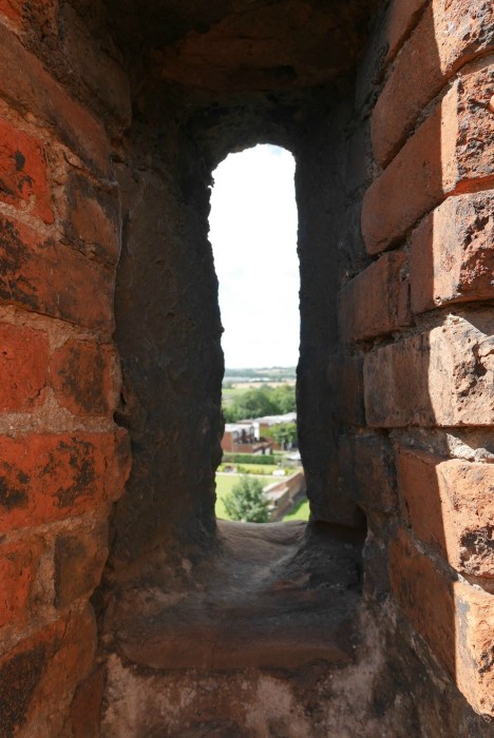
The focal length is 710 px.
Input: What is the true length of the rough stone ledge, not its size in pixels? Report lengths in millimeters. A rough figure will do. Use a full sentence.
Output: Physically, the rough stone ledge is about 285 millimeters in length.
